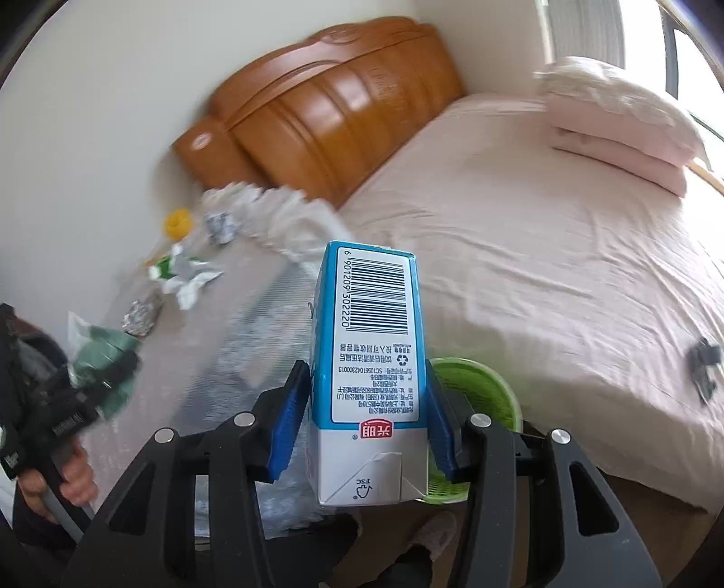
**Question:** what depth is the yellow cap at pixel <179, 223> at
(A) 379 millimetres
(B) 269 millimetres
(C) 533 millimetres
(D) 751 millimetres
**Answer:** C

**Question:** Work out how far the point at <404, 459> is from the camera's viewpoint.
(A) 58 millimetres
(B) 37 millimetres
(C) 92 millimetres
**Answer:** C

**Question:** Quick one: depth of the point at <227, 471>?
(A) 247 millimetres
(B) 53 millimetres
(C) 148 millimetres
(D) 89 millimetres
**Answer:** B

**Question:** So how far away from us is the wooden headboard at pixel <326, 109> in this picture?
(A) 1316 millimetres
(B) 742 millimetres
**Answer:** B

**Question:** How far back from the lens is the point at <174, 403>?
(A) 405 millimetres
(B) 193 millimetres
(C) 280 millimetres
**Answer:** C

